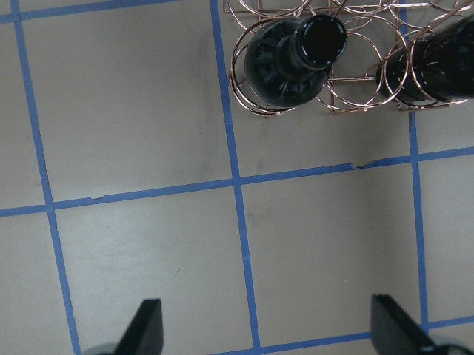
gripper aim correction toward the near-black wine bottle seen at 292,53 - right: 2.0 centimeters, then up: 13.0 centimeters
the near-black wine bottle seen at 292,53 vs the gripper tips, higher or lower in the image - higher
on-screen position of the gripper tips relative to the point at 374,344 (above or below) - above
